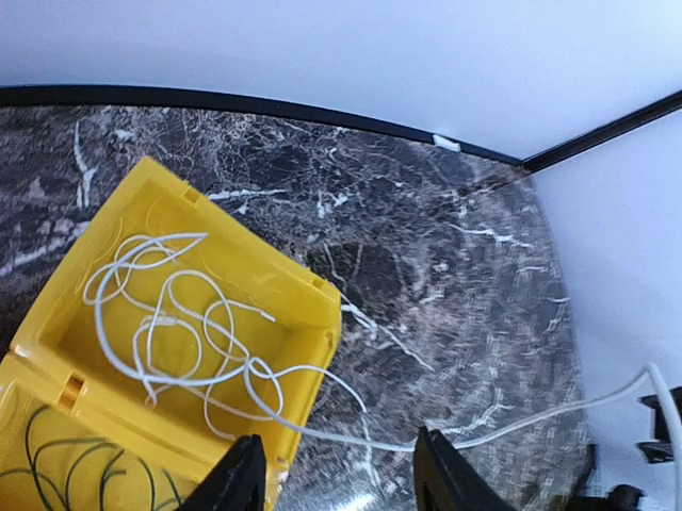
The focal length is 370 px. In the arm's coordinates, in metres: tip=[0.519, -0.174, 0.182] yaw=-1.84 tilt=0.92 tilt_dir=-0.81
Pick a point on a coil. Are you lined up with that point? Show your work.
Coil: at (171, 330)
Spot straight below the gripper: (205, 405)
Offset right in the image ≈ -0.026 m
Offset up in the image ≈ 0.048 m
Image right, in the arm's axes = (cos(yaw), sin(yaw)) = (cos(-1.84), sin(-1.84)) = (-0.266, -0.964)
Image up, in the arm's axes = (-sin(yaw), cos(yaw)) = (0.964, -0.266)
Move = offset right × image right + offset up × image up = -0.026 × (-0.266, -0.964) + 0.048 × (0.964, -0.266) = (0.053, 0.012) m
New position = tip + move = (0.519, -0.174) + (0.053, 0.012) = (0.572, -0.162) m
Distance to move = √(0.053² + 0.012²) = 0.054 m
Lined up (within 0.02 m)? 0.054 ≥ 0.02, so no
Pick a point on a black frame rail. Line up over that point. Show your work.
Black frame rail: at (212, 103)
Spot straight below the gripper: (205, 405)
Offset right in the image ≈ -0.020 m
Offset up in the image ≈ 0.248 m
Image right, in the arm's axes = (cos(yaw), sin(yaw)) = (cos(-1.84), sin(-1.84)) = (-0.266, -0.964)
Image up, in the arm's axes = (-sin(yaw), cos(yaw)) = (0.964, -0.266)
Move = offset right × image right + offset up × image up = -0.020 × (-0.266, -0.964) + 0.248 × (0.964, -0.266) = (0.244, -0.047) m
New position = tip + move = (0.519, -0.174) + (0.244, -0.047) = (0.763, -0.221) m
Distance to move = √(0.244² + (-0.047)²) = 0.248 m
Lined up before the move (within 0.02 m)? 0.248 ≥ 0.02, so no
